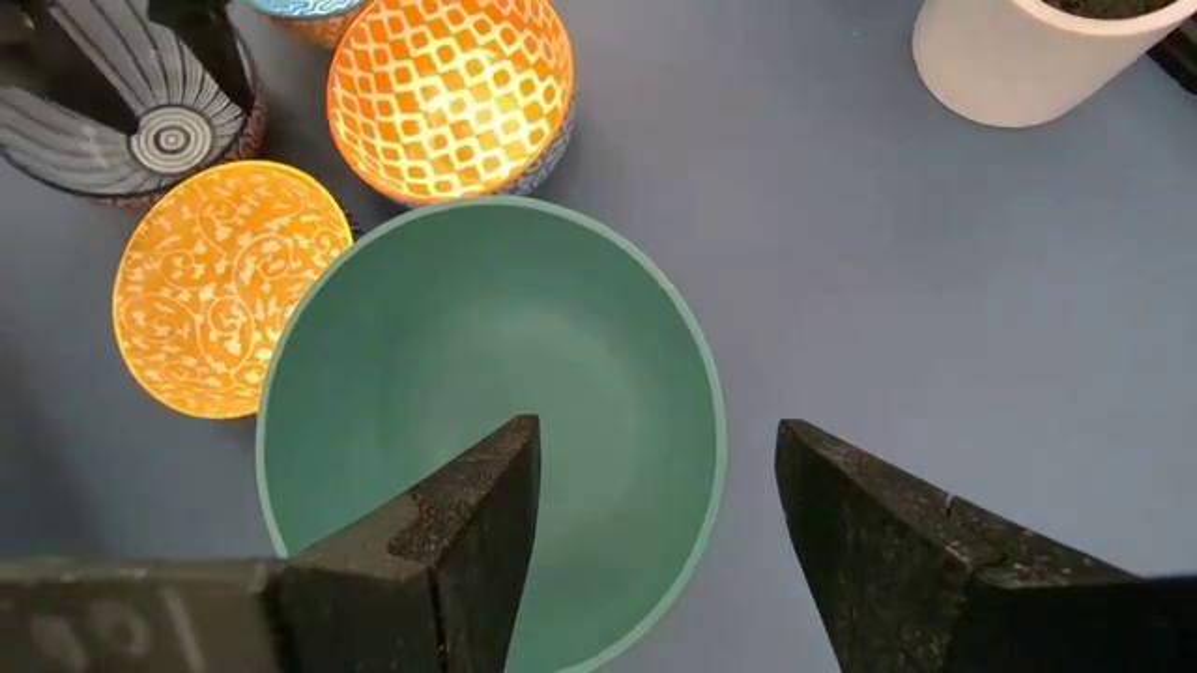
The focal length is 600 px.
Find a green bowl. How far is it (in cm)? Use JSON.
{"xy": [485, 391], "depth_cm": 25.2}
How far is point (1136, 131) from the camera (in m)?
0.298
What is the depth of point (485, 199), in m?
0.195
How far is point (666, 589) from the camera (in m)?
0.170
